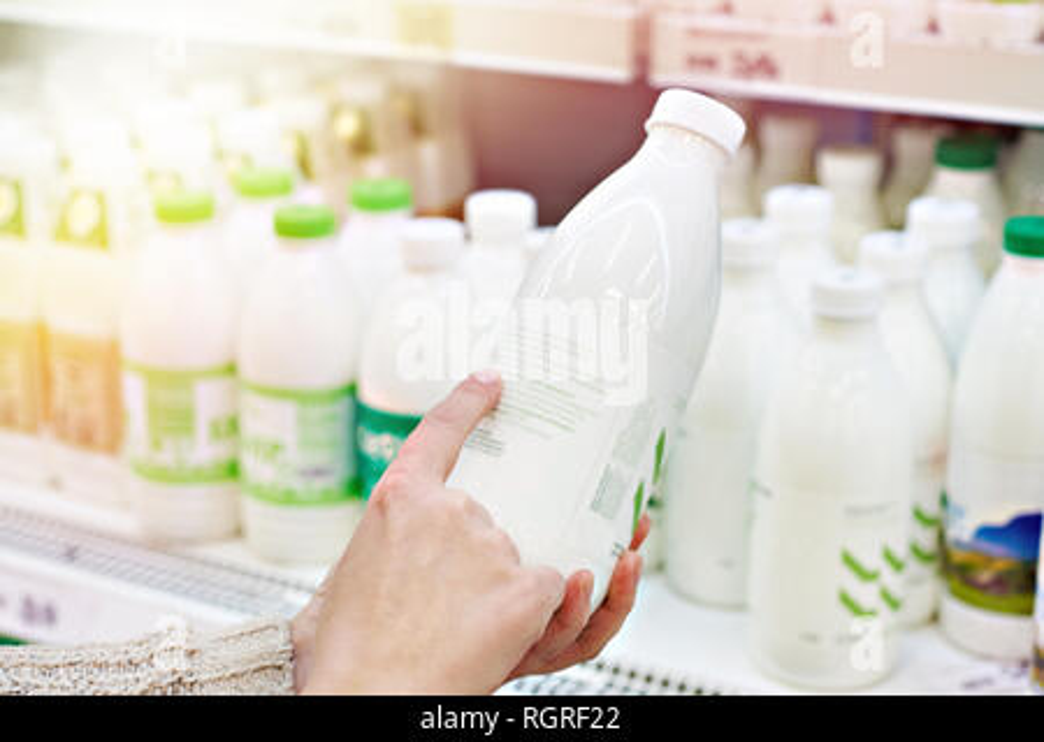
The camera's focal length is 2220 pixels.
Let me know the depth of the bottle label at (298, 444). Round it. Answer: It's 134 cm away.
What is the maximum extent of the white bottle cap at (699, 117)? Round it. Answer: 4 cm.
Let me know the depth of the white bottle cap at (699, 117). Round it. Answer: I'd say 101 cm.
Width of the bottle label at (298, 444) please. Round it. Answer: I'd estimate 9 cm.
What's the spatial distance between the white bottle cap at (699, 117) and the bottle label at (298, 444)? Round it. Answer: It comes to 43 cm.
